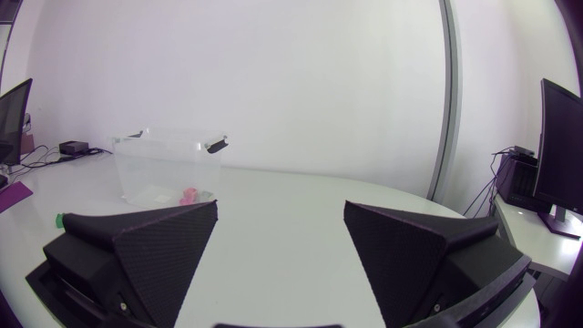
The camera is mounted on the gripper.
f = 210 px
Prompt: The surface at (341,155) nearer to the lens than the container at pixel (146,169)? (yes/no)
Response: No.

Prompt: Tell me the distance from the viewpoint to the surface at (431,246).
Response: 42 mm.

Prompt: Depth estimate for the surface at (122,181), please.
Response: 398 mm.

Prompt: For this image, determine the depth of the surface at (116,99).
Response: 761 mm.

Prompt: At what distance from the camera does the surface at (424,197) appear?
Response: 846 mm.

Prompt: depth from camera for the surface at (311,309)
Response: 221 mm.

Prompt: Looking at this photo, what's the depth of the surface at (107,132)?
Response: 801 mm.

